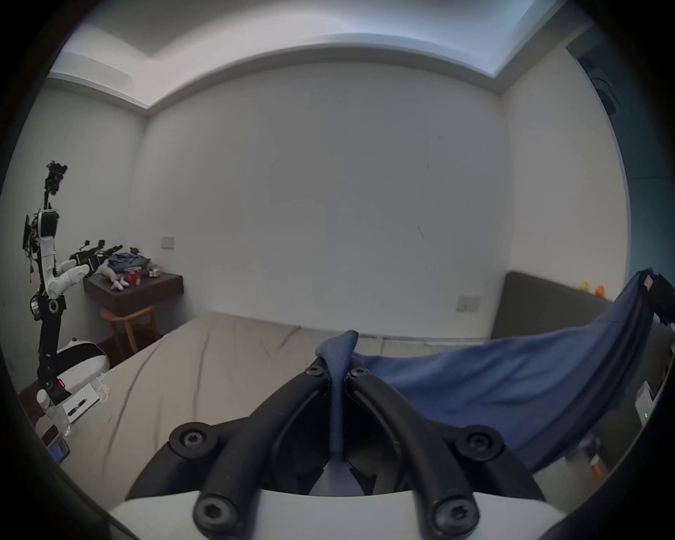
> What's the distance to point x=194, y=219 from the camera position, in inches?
About 44.7 in.
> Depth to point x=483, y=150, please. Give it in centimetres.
Looks like 88.9 cm.
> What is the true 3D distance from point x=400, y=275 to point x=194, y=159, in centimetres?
Best guess: 161.9 cm.
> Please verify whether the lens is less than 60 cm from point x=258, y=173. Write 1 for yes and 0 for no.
0
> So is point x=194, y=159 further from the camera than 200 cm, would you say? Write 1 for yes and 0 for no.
0
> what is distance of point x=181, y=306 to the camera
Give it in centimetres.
Maybe 127.1 cm.
